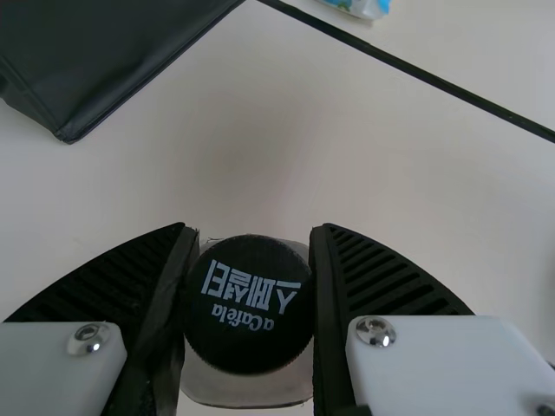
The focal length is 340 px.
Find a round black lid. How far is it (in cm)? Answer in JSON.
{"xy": [247, 305], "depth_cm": 9.3}
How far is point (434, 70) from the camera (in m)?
0.393
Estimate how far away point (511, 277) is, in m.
0.292
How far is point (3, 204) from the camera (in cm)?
28.2
